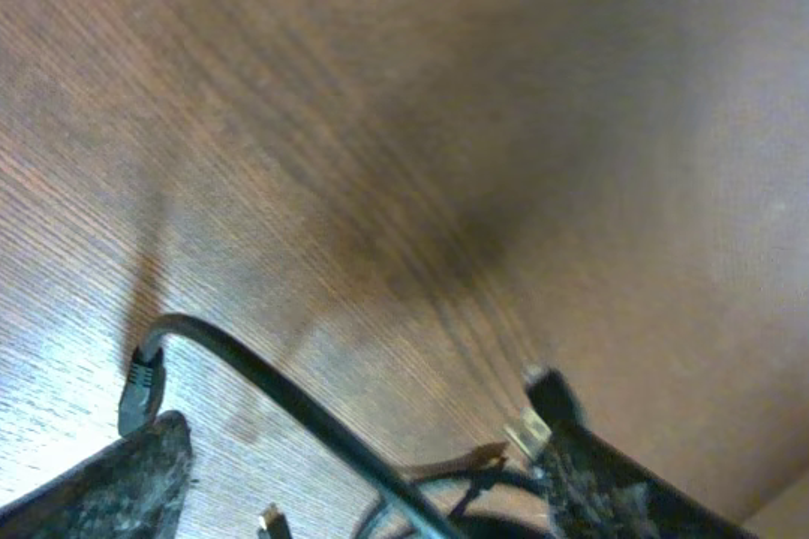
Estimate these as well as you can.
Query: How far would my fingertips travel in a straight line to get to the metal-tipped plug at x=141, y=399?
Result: That's about 5.1 inches.
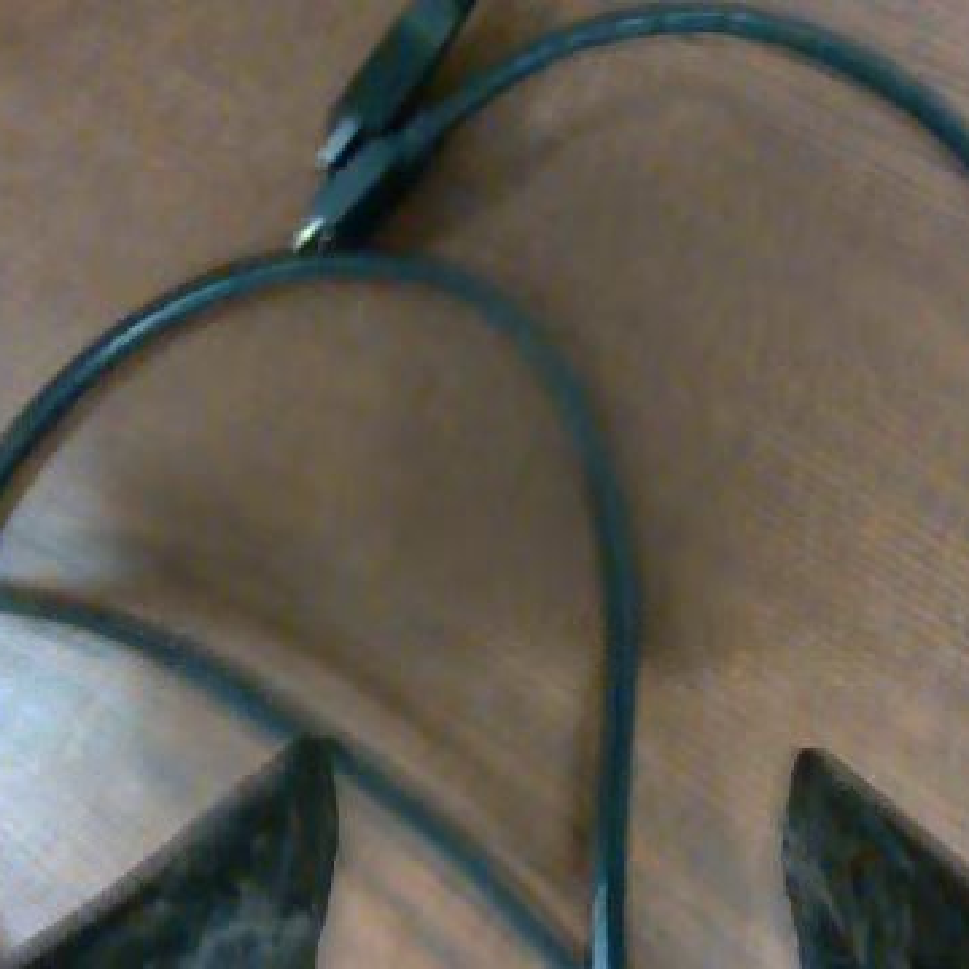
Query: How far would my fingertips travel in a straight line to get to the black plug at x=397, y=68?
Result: That's about 5.4 inches.
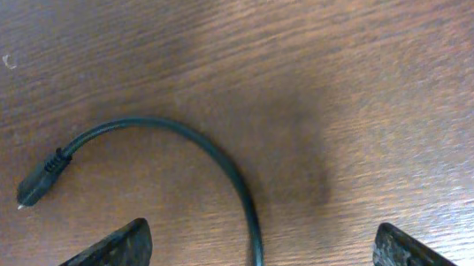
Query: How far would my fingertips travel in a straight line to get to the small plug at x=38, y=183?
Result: That's about 5.9 inches.
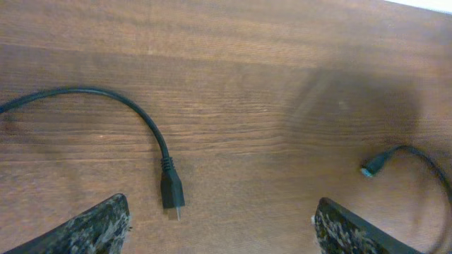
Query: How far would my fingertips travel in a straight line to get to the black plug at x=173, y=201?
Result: That's about 4.5 inches.
